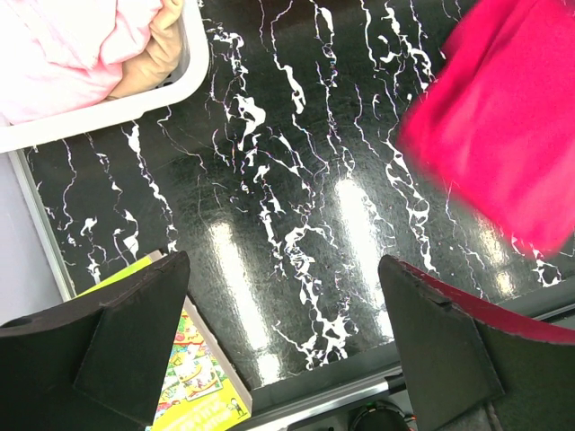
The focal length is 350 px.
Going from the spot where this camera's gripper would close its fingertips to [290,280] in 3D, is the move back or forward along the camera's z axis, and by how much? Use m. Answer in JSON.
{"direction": "forward", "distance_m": 0.236}

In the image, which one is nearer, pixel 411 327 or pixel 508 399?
pixel 508 399

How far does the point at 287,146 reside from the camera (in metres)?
0.377

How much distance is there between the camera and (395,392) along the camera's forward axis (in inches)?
15.64

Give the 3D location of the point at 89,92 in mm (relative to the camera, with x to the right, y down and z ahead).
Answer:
(-179, -113, 311)

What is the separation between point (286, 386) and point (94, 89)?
14.15 inches

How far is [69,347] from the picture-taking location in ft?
0.222

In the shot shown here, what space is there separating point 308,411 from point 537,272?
31.1cm

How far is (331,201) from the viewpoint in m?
0.384

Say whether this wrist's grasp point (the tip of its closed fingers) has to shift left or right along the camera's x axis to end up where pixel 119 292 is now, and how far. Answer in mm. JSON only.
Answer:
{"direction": "left", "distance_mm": 45}

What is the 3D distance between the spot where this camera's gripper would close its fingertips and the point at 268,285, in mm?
241

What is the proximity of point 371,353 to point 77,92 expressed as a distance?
399 mm

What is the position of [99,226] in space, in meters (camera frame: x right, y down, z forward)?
(-0.200, 0.008, 0.367)

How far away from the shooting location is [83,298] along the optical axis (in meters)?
0.092

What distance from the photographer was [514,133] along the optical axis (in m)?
0.367

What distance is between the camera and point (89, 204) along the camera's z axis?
36.5 centimetres

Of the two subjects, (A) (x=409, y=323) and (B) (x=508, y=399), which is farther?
(A) (x=409, y=323)

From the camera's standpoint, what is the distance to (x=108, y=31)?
0.900 ft

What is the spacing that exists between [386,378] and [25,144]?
0.418 meters

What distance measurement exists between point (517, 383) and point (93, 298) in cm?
9.7

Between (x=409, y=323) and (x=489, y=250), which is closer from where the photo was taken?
(x=409, y=323)

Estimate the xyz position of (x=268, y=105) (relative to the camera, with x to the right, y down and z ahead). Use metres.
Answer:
(-0.022, -0.121, 0.373)

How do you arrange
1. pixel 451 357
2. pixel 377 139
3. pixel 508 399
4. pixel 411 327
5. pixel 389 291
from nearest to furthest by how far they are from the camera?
pixel 508 399 → pixel 451 357 → pixel 411 327 → pixel 389 291 → pixel 377 139

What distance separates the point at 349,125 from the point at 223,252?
19.4 centimetres

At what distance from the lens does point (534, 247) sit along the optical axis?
373mm

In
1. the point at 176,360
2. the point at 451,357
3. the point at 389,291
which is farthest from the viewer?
the point at 176,360

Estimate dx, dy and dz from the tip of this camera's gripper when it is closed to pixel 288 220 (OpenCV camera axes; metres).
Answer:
(0.002, -0.017, 0.232)
